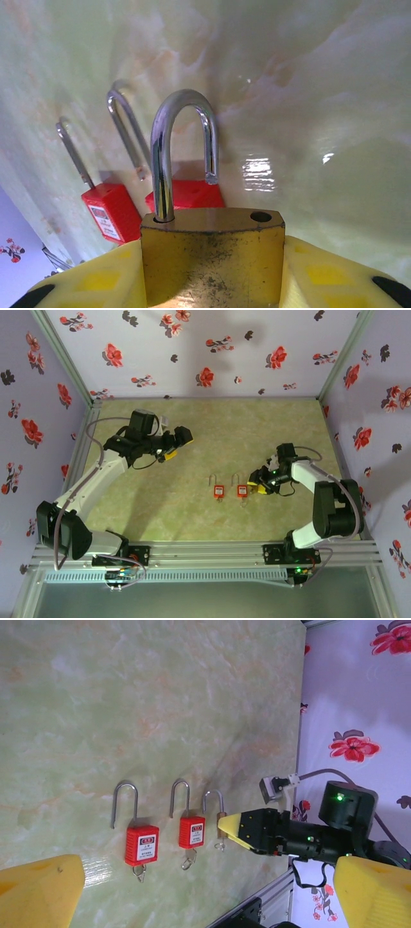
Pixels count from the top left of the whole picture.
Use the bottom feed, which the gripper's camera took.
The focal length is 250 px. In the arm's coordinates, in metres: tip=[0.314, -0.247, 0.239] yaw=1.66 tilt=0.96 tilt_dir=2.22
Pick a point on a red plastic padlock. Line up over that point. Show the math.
Red plastic padlock: at (192, 832)
Going straight down, the gripper lands at: (29, 794)
Error right in the image ≈ 0.206 m
Error up in the image ≈ -0.077 m
Image right, in the arm's axes = (cos(yaw), sin(yaw)) = (cos(1.66), sin(1.66)) = (-0.089, 0.996)
Image up, in the arm's axes = (-sin(yaw), cos(yaw)) = (-0.996, -0.089)
Move = error right × image right + error up × image up = 0.206 × (-0.089, 0.996) + (-0.077) × (-0.996, -0.089) = (0.058, 0.212) m
Target = tip + move = (0.314, -0.247) + (0.058, 0.212) = (0.372, -0.035) m
Length of the move = √(0.058² + 0.212²) = 0.220 m
Lined up before moving (within 0.02 m)? 0.220 ≥ 0.02, so no
